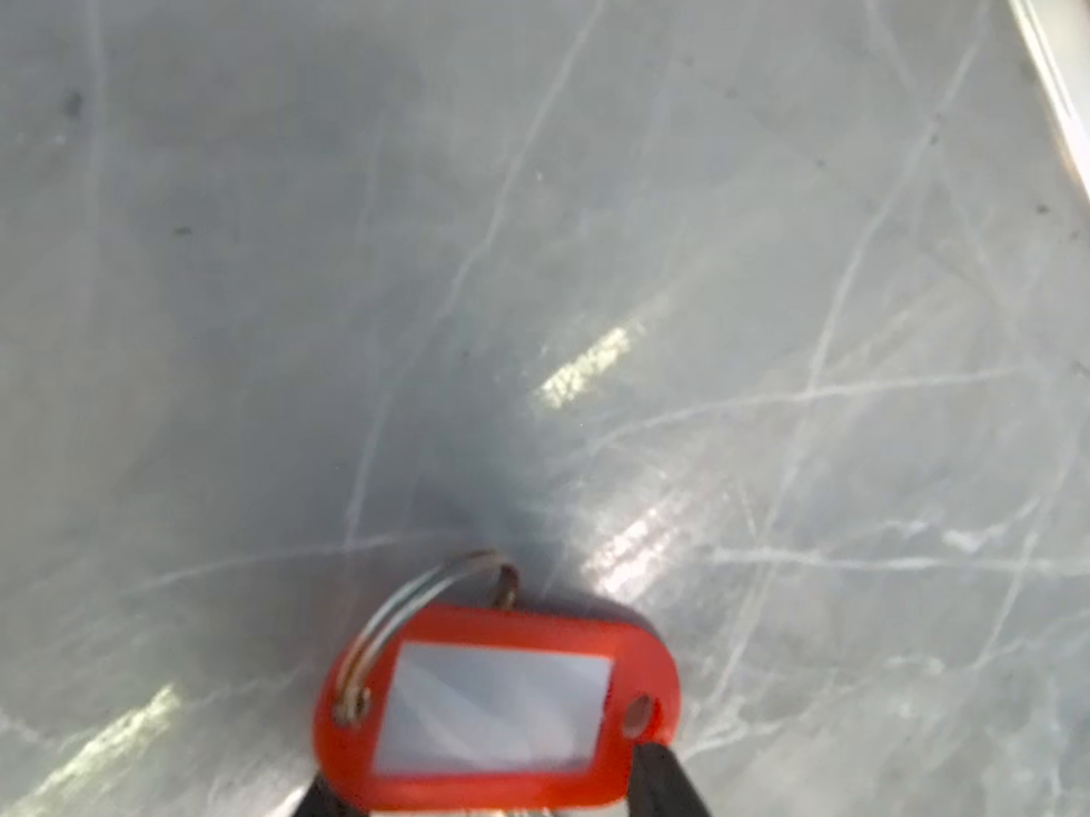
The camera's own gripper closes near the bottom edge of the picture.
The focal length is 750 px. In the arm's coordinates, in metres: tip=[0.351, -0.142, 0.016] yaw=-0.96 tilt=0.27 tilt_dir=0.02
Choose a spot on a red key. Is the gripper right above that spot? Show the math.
Red key: at (492, 708)
Spot straight below the gripper: (492, 780)
Offset right in the image ≈ 0.000 m
Offset up in the image ≈ 0.012 m
Image right, in the arm's axes = (cos(yaw), sin(yaw)) = (cos(-0.96), sin(-0.96)) = (0.574, -0.819)
Image up, in the arm's axes = (-sin(yaw), cos(yaw)) = (0.819, 0.574)
Move = offset right * image right + offset up * image up = 0.000 * (0.574, -0.819) + 0.012 * (0.819, 0.574) = (0.010, 0.007) m
New position = tip + move = (0.351, -0.142) + (0.010, 0.007) = (0.361, -0.135) m
Distance to move = sqrt(0.010^2 + 0.007^2) = 0.012 m
Lined up (within 0.02 m)? 0.012 < 0.02, so yes
